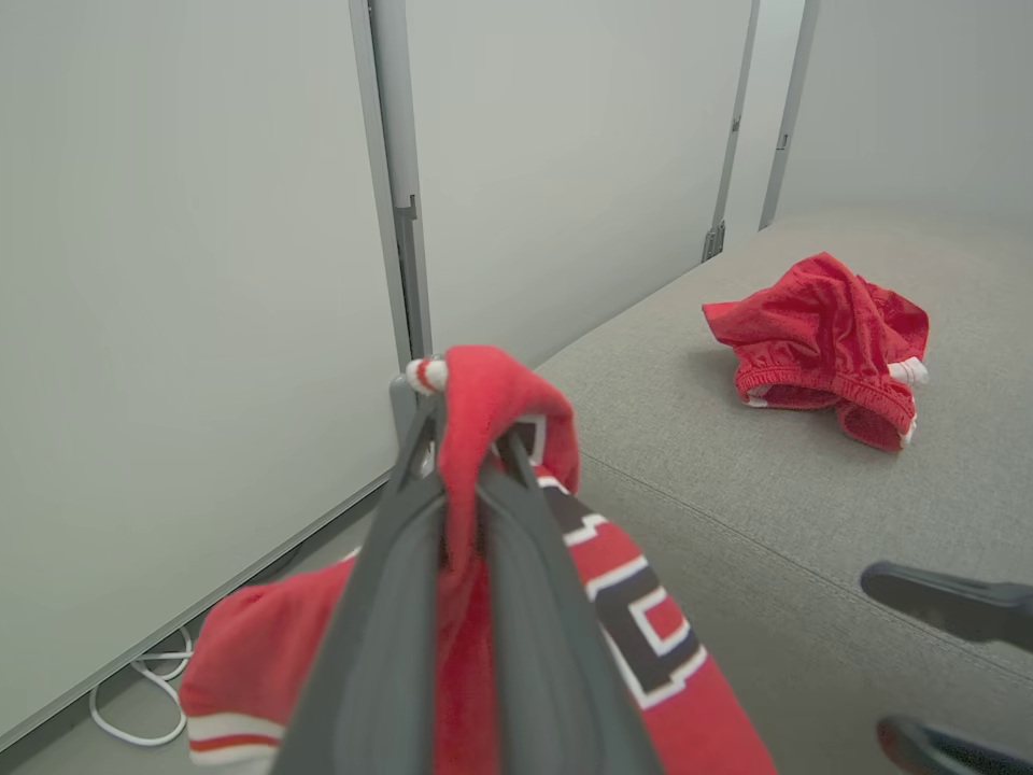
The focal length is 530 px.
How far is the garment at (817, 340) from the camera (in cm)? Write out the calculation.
Physical size: about 13.1 cm
Opposite edges: (795, 409), (842, 264)
Apparent size = sqrt((842 - 795)^2 + (409 - 264)^2) = 152 px
Depth = focal length * physical size / apparent size = 530 * 13.1 / 152 = 45.7 cm
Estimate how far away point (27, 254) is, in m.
0.436
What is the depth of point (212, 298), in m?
0.568
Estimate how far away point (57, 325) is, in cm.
47.0
